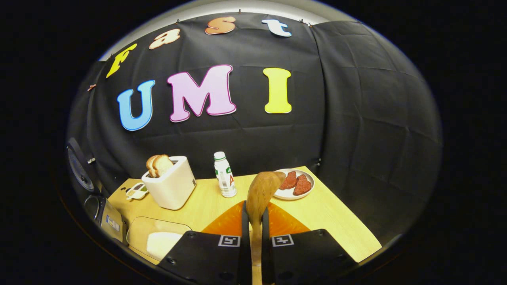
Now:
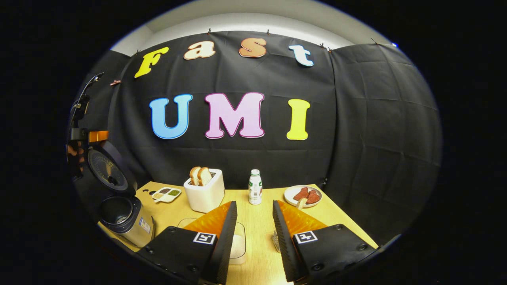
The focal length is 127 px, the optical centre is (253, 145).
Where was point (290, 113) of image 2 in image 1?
[267, 83]
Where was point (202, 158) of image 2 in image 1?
[171, 146]
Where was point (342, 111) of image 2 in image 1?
[331, 80]
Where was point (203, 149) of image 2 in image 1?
[171, 135]
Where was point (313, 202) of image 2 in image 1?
[303, 192]
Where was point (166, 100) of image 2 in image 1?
[131, 91]
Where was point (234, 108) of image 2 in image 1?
[199, 85]
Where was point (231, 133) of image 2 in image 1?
[197, 113]
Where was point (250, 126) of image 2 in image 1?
[218, 101]
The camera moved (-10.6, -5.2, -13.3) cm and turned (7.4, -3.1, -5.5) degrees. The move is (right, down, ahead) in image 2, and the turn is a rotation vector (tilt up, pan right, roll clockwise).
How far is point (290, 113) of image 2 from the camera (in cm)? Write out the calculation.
Match in image 1: (267, 83)
Lens distortion: too large to triangulate
Depth by eye ≈ 79.5 cm
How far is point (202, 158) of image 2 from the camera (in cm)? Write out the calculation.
Match in image 1: (171, 146)
Lens distortion: too large to triangulate
Depth by eye ≈ 76.5 cm
